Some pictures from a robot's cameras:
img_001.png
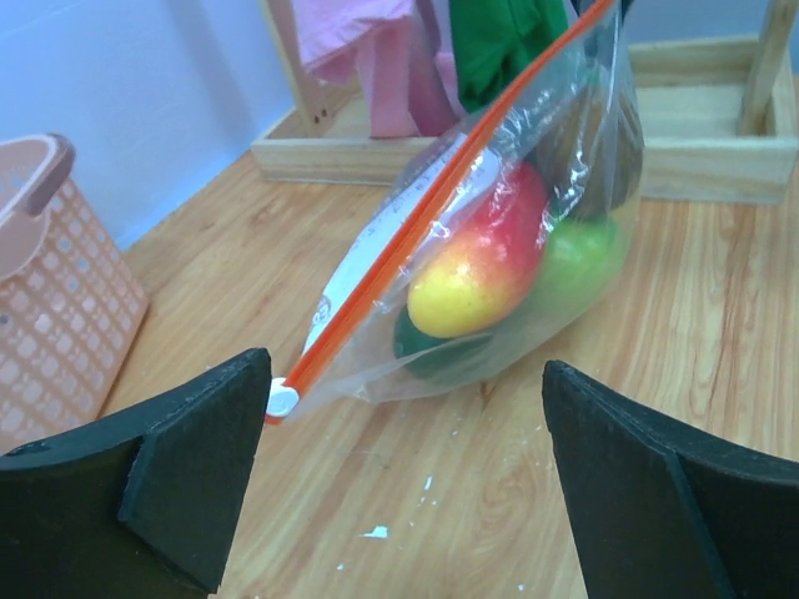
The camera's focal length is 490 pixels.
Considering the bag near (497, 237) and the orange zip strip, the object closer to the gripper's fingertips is the orange zip strip.
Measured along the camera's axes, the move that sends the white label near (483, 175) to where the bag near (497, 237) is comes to 0.008 m right, 0.025 m down and 0.010 m forward.
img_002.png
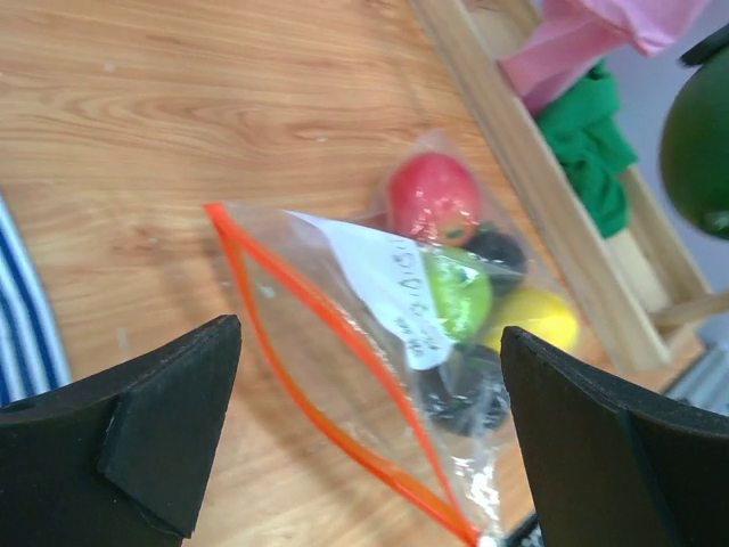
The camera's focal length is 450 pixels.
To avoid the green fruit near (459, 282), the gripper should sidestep left.
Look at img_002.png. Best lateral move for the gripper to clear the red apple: left.
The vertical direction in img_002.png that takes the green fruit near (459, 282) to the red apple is up.
